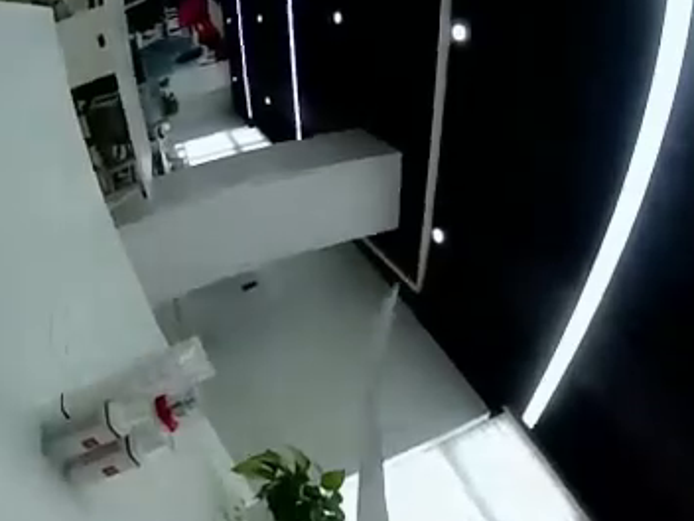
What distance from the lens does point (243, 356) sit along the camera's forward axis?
10.422 ft

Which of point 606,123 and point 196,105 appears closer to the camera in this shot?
point 606,123

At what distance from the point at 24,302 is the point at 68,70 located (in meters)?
1.906

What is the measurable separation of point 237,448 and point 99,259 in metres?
2.246

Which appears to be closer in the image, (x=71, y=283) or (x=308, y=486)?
(x=71, y=283)

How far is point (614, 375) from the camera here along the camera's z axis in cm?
216.1

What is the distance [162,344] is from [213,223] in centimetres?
171.5

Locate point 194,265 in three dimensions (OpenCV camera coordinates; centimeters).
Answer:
(-107.9, 0.0, 283.4)

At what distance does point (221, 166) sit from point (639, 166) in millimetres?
2627

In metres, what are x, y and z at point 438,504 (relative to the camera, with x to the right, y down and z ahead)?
(0.597, 1.548, 2.309)

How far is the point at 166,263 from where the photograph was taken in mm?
2728

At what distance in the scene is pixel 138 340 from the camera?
856mm

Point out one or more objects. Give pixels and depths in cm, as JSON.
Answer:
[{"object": "green potted plant", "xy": [296, 500], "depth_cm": 100.4}]

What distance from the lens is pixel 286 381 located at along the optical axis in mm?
3003

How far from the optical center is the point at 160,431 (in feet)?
1.137

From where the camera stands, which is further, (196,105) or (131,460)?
(196,105)

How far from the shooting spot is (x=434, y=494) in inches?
93.04

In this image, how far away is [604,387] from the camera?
88.18 inches
